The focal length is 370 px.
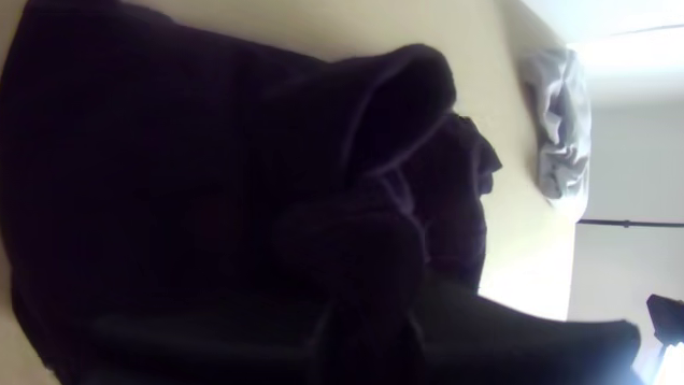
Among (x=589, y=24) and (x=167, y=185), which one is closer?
(x=167, y=185)

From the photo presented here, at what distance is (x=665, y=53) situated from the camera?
74.4cm

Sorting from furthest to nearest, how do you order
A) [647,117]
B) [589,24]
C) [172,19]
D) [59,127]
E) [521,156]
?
[647,117], [589,24], [521,156], [172,19], [59,127]

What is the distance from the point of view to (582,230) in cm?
119.8

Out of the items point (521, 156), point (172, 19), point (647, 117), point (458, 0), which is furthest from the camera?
point (647, 117)

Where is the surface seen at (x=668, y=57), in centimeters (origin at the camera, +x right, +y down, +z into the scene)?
(101.5, -40.9, 76.2)

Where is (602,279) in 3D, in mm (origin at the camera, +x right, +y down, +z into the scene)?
(1000, 353, 1152)

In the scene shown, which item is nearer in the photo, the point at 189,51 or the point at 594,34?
the point at 189,51

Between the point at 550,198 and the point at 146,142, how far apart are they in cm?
51.8

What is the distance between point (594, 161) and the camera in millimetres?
1237

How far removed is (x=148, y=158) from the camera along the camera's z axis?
0.18m

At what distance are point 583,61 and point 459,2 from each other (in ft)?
2.90

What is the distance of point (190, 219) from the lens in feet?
0.59

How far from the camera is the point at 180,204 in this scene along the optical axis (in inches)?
7.13

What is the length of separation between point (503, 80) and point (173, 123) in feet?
1.35

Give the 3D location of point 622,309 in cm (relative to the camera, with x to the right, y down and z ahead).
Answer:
(108.2, 47.9, 109.5)

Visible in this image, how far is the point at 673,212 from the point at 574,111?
1026 mm

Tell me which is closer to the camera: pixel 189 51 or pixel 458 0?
pixel 189 51

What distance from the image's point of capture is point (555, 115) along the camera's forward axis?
48.4 cm

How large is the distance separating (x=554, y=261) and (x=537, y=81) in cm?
31.9

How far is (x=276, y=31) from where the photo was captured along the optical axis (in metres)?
0.25

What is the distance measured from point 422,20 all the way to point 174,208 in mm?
293

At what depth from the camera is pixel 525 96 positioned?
0.48 meters
